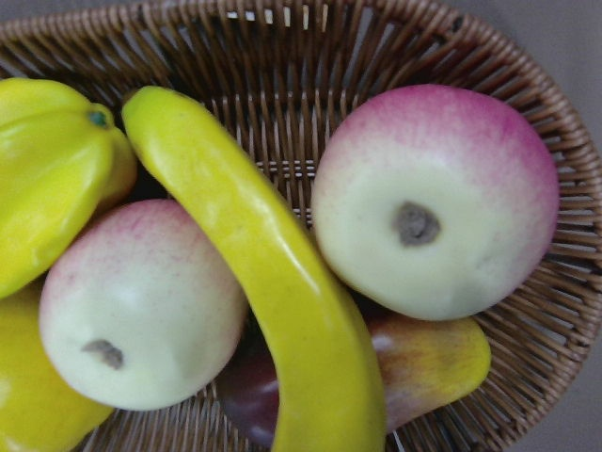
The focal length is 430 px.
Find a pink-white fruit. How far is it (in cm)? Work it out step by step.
Pixel: (435, 192)
Opposite edges: (317, 172), (553, 231)
Span in the image = sqrt((553 - 317)^2 + (231 - 172)^2) = 243 px
Actual span ≈ 7.4 cm
Depth = focal length * actual span / span in the image = 430 * 7.4 / 243 = 13.1 cm
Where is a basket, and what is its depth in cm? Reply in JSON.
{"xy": [280, 68], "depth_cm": 17.2}
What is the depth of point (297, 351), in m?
0.140
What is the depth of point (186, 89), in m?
0.183
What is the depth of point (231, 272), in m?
0.164
